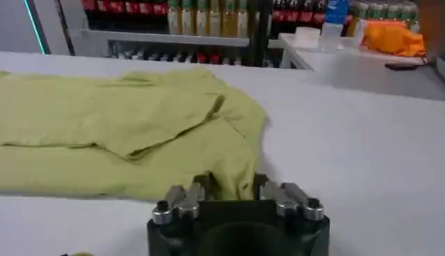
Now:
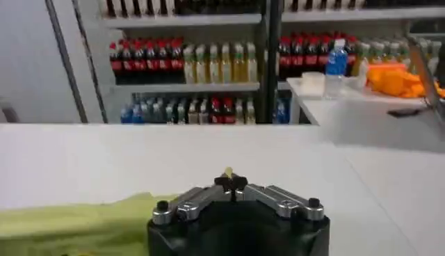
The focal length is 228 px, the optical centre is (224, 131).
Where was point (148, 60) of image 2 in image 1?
[127, 2]
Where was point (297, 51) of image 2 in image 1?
[293, 5]
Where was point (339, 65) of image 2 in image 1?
[339, 13]
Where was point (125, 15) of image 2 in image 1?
out of view
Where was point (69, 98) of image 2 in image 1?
[36, 47]
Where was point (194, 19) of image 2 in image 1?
out of view
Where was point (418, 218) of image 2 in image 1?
[425, 153]
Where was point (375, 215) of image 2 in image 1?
[378, 149]
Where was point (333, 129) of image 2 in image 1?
[329, 75]
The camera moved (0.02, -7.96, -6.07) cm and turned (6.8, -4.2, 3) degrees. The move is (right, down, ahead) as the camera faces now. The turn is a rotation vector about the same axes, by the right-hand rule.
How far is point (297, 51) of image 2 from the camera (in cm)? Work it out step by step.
Same point in image 1: (293, 5)
Lens distortion: small
With the camera's turn undone = (293, 5) rotated by (-6.8, 4.2, -3) degrees = (301, 32)
Disparity in y = 32 - 51 = -19 px
Pixels from centre = 32 - 131 = -99 px
Depth = (focal length × move down - pixels from centre × move ahead) / disparity = (228 × (-7.96) - (-99) × (-6.07)) / (-19) = (-1814.88 - 600.93) / (-19) = -2415.81 / (-19) = 127.1 cm
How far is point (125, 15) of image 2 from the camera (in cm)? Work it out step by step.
Same point in image 1: out of view, so can't triangulate
Depth ≈ 122.3 cm
